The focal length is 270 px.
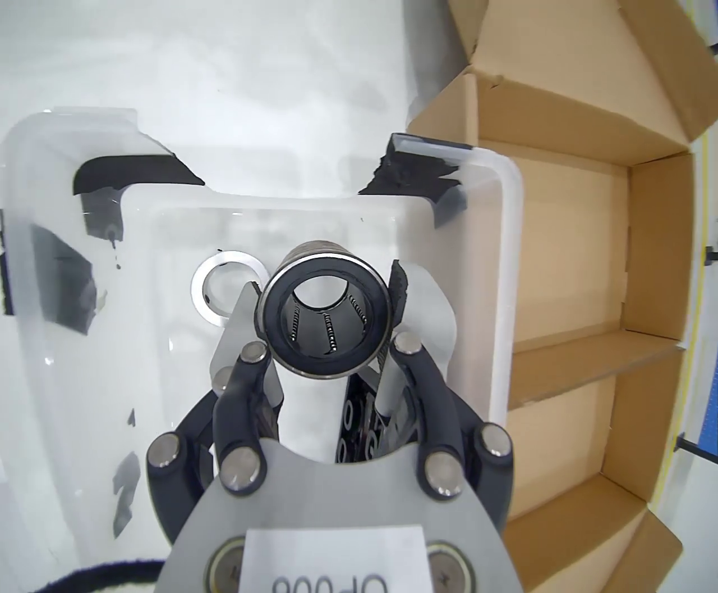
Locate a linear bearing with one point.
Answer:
(330, 366)

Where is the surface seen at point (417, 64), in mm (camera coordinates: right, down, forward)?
(55, -175, 207)

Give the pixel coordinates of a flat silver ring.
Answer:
(208, 292)

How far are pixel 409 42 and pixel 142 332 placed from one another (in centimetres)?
28.7

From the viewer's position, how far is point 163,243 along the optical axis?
17.0cm

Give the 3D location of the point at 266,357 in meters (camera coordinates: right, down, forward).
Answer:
(-0.027, 0.024, 0.089)

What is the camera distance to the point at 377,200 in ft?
0.681

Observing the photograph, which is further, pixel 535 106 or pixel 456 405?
pixel 535 106

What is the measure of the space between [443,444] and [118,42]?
0.867 feet

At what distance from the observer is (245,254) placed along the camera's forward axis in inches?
7.12

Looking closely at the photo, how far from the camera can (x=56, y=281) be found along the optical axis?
0.304 feet

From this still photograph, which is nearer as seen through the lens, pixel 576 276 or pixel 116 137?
pixel 116 137

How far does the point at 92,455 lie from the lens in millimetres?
116

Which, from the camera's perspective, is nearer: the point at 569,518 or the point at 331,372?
the point at 331,372

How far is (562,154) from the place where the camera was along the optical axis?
0.265 metres

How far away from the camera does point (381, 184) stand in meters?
0.137

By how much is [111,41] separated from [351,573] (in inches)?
10.58

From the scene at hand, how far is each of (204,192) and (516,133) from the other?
254 millimetres

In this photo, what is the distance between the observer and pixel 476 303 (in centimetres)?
14.7
